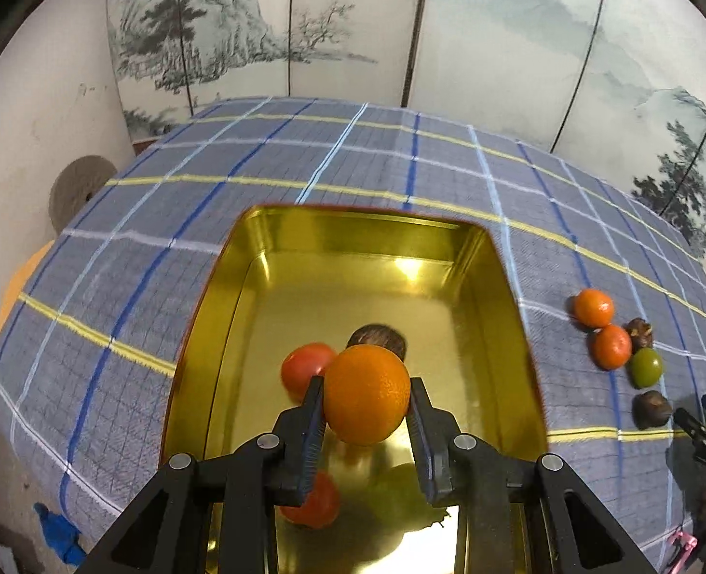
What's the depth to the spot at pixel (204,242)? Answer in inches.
9.4 inches from the camera.
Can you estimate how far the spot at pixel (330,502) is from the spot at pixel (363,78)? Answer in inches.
I get 39.6 inches.
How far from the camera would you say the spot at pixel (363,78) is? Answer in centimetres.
Somewhere near 76.7 centimetres.
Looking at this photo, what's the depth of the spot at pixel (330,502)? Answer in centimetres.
I'd estimate 10.8 centimetres.
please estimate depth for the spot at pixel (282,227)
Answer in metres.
0.208 metres or so.
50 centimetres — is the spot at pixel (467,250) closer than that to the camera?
Yes.
